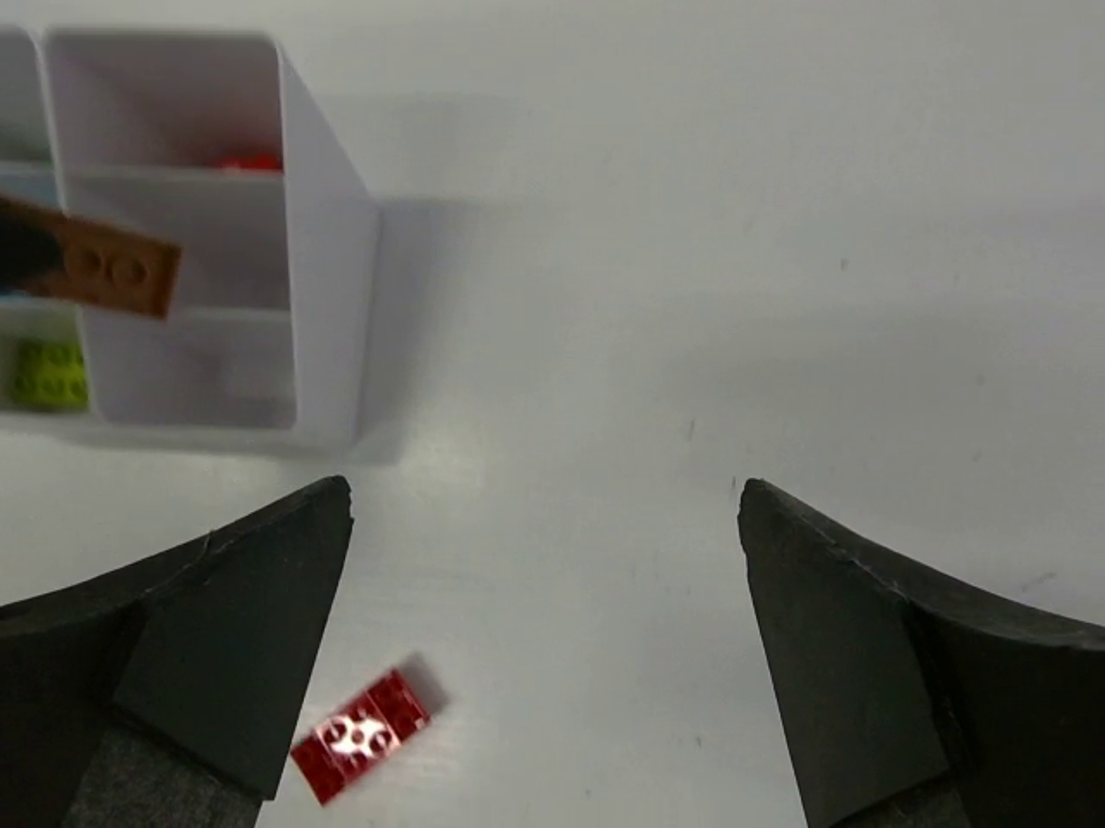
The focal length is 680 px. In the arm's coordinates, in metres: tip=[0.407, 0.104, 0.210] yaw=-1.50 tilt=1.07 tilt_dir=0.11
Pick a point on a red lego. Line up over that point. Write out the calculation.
Red lego: pixel (366, 732)
Where the gripper would land: (594, 523)
Gap right in the picture ≈ -0.107 m
Gap up in the picture ≈ -0.099 m
Picture right, in the arm's axes = (cos(yaw), sin(yaw)) = (cos(-1.50), sin(-1.50)) = (0.071, -0.997)
Picture up, in the arm's axes = (-sin(yaw), cos(yaw)) = (0.997, 0.071)
Move = gap right × picture right + gap up × picture up = -0.107 × (0.071, -0.997) + (-0.099) × (0.997, 0.071) = (-0.106, 0.100) m
New position = tip + move = (0.407, 0.104) + (-0.106, 0.100) = (0.301, 0.204) m
Length of the move = √((-0.106)² + 0.100²) = 0.146 m
Lined up before moving (within 0.02 m)? 0.146 ≥ 0.02, so no
